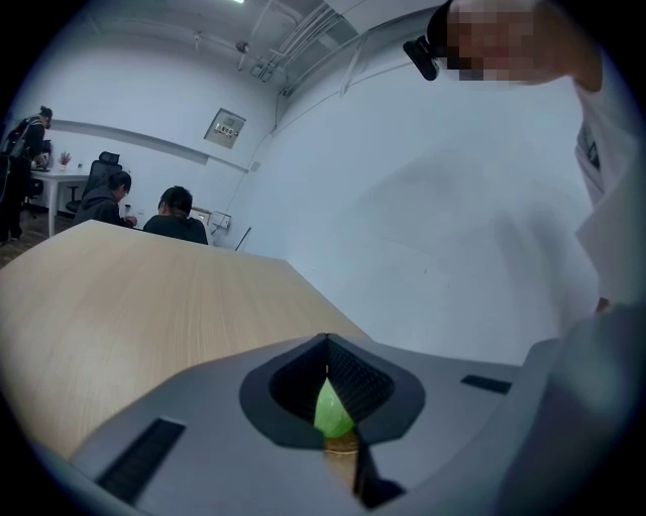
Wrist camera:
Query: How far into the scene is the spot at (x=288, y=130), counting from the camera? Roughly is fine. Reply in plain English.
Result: The spot at (x=288, y=130) sits 150 cm from the camera.
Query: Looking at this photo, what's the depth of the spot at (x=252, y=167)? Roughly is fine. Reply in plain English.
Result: The camera is separated from the spot at (x=252, y=167) by 212 cm.
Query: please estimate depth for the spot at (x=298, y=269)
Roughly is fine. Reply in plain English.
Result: The z-distance from the camera to the spot at (x=298, y=269) is 77 cm.
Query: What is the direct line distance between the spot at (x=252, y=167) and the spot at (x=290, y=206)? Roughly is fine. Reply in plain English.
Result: The estimated distance from the spot at (x=290, y=206) to the spot at (x=252, y=167) is 184 cm.
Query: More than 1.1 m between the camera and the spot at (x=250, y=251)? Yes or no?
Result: yes
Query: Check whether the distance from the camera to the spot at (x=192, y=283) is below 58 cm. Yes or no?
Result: yes
